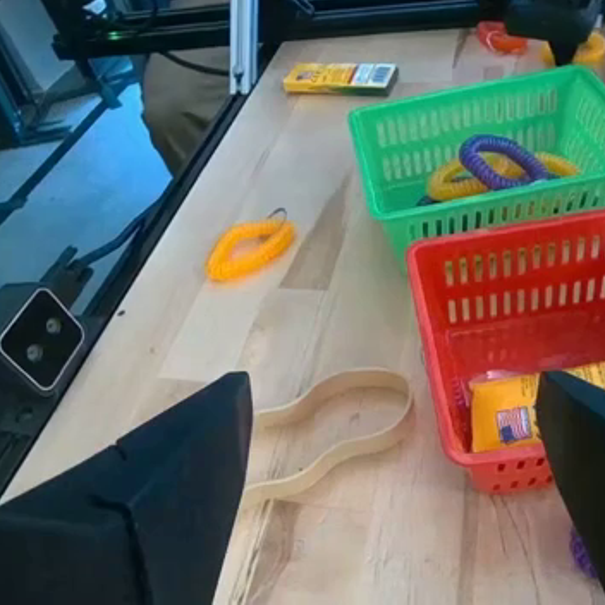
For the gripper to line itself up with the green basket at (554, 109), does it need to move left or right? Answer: right
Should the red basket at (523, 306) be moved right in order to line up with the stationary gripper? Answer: no
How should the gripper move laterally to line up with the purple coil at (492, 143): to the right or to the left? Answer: right
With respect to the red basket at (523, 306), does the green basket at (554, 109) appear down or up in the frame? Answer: up
